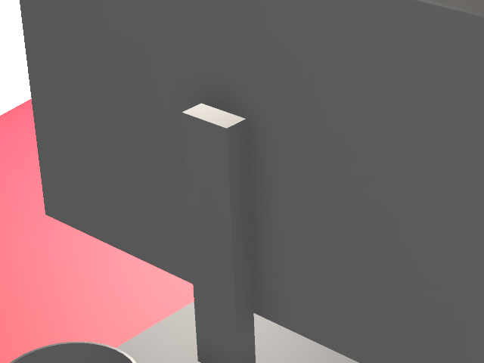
The camera's distance to the spot at <258, 329> comes out to 1.3m.
The spot at <65, 345> and the spot at <258, 329> are 0.2m apart.
Relative to the camera, the spot at <245, 280> sits at a depth of 1.2m.
In the real scene, the spot at <249, 20> and the spot at <153, 256> are separated by 0.3m, point to point.
The camera's distance to the spot at <249, 20> comes out to 1.1m.
Taking depth into account, the spot at <82, 237> and the spot at <245, 280> are 0.4m apart.
From where the picture was taken, the spot at <153, 256> is about 1.3m away.
